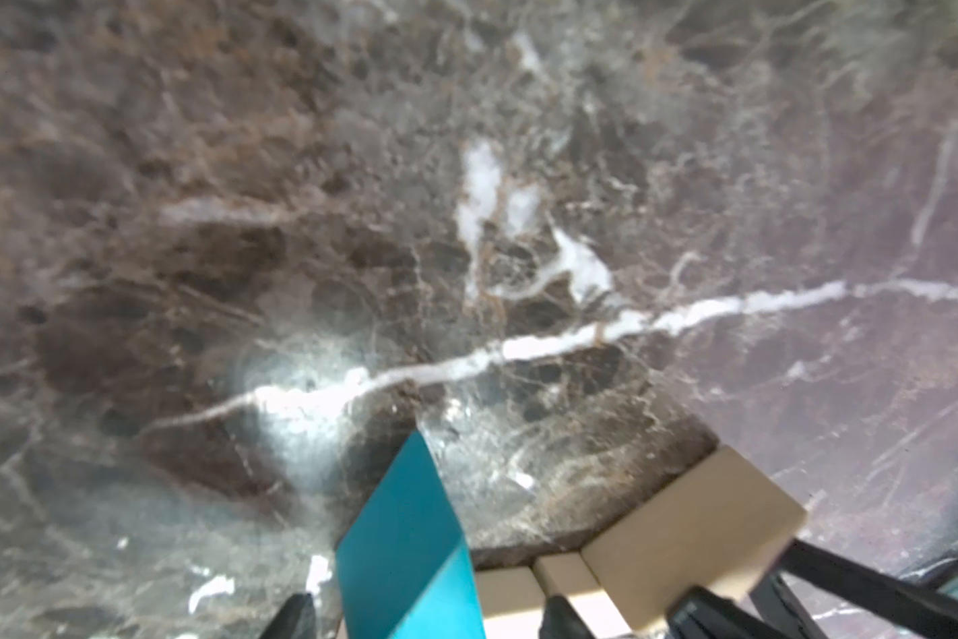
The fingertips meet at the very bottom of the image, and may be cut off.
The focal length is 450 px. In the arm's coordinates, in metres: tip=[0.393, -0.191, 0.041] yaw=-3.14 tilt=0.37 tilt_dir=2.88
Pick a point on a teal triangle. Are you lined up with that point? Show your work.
Teal triangle: pixel (412, 579)
Where the gripper would land: (428, 622)
Error right in the image ≈ -0.003 m
Error up in the image ≈ 0.016 m
Image right, in the arm's axes = (cos(yaw), sin(yaw)) = (cos(-3.14), sin(-3.14)) = (-1.000, -0.002)
Image up, in the arm's axes = (-sin(yaw), cos(yaw)) = (0.002, -1.000)
Move = error right · image right + error up · image up = -0.003 · (-1.000, -0.002) + 0.016 · (0.002, -1.000) = (0.003, -0.016) m
Target = tip + move = (0.393, -0.191) + (0.003, -0.016) = (0.396, -0.207) m
Length of the move = √(0.003² + (-0.016)²) = 0.016 m
Lined up (within 0.02 m)? 0.016 < 0.02, so yes
